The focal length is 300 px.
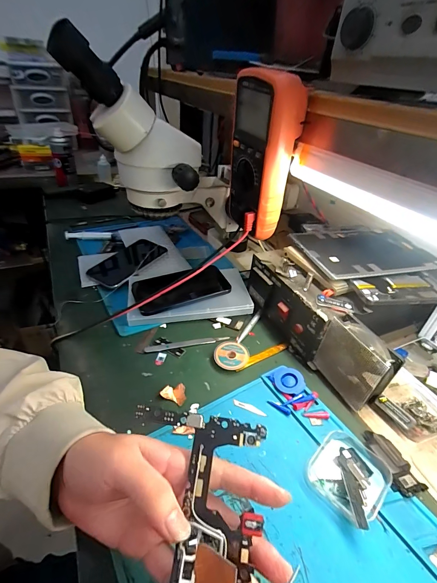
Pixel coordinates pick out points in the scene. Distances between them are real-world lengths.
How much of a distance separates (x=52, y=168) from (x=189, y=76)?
1.540ft

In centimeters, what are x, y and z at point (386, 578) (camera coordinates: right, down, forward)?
(13.1, 22.3, 23.1)

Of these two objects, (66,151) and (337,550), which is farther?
(66,151)

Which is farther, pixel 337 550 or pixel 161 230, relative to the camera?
pixel 161 230

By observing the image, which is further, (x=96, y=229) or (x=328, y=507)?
(x=96, y=229)

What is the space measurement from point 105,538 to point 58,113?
118.4 centimetres

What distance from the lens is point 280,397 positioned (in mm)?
352

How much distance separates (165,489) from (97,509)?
6.8 cm

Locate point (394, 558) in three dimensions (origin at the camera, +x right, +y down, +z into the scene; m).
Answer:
(0.142, 0.216, 0.241)

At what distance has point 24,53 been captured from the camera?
90.8 cm

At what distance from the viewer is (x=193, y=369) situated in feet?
1.26

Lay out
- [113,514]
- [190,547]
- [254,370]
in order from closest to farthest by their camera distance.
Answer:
1. [190,547]
2. [113,514]
3. [254,370]

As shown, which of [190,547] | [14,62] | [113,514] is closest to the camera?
[190,547]

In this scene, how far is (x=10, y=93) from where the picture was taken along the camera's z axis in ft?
3.20

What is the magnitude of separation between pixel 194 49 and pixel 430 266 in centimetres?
69.7

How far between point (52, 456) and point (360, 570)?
0.25 m

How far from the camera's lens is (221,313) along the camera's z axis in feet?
1.48

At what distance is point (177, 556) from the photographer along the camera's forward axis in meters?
0.19

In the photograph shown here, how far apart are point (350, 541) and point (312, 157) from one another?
369 mm

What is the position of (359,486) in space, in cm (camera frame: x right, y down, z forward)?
(13.0, 18.0, 27.5)

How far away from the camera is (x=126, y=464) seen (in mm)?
193

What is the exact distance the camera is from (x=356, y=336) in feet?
1.07

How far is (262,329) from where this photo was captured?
1.506 ft
